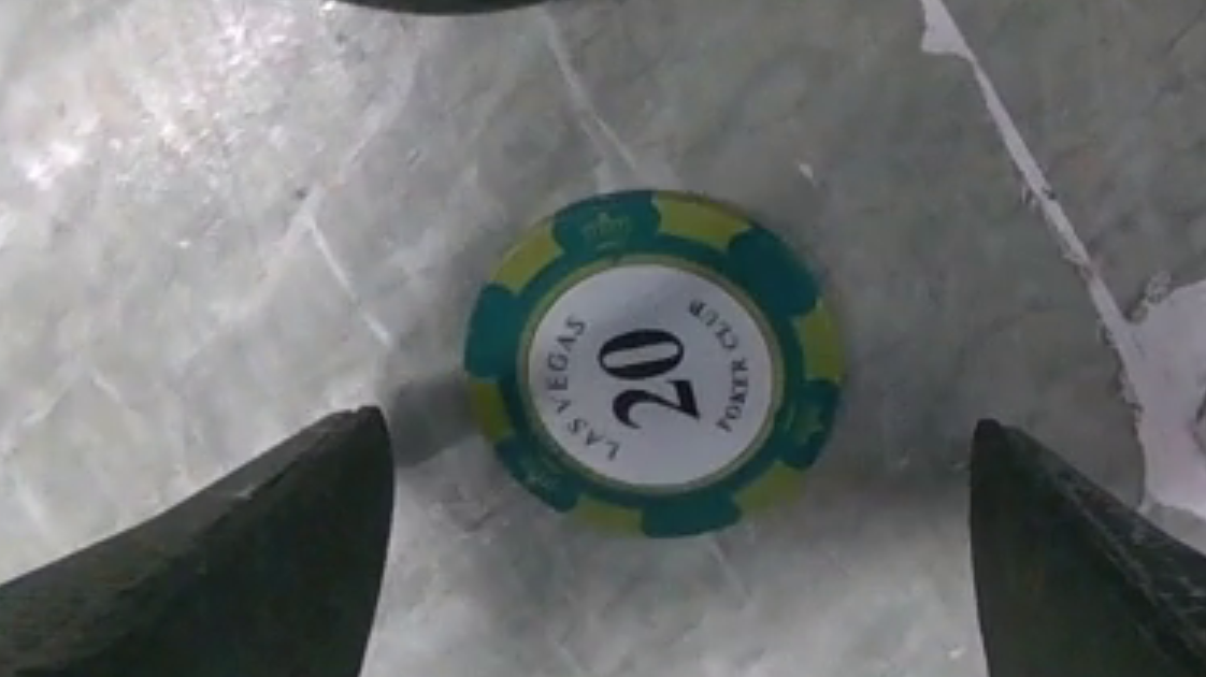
What does the green chip measure across?
40 mm

What's the z-distance of the green chip from the camera?
149 mm

